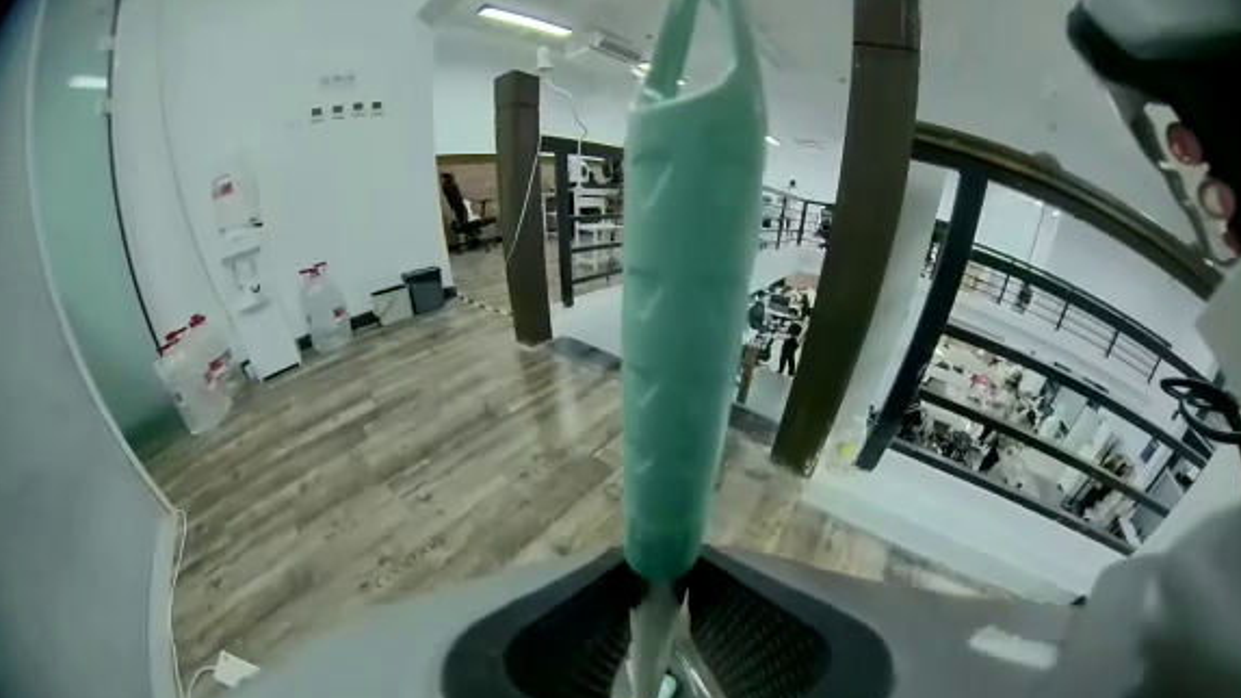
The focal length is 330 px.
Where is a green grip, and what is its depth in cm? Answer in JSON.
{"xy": [696, 152], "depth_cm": 5.5}
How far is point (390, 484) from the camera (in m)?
0.85
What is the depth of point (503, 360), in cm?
154.2
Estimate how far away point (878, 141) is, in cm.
49.7
